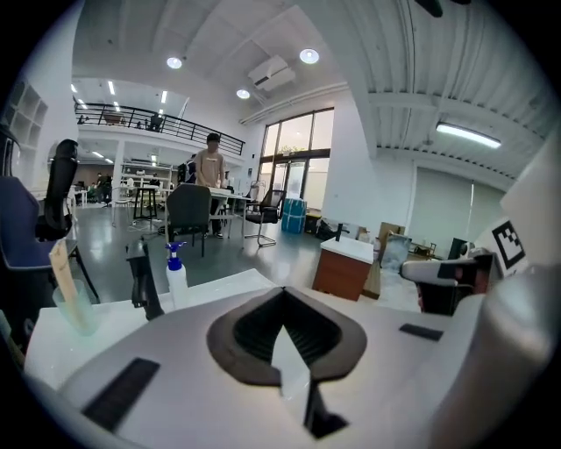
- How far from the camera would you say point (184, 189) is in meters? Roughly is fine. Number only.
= 1.0
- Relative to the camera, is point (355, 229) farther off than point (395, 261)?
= Yes
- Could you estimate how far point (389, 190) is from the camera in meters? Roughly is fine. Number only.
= 2.6
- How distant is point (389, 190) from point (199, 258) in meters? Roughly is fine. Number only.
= 3.9
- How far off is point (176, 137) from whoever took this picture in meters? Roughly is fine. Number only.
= 3.5
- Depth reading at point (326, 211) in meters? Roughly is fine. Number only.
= 3.6
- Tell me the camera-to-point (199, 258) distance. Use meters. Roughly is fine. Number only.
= 1.3
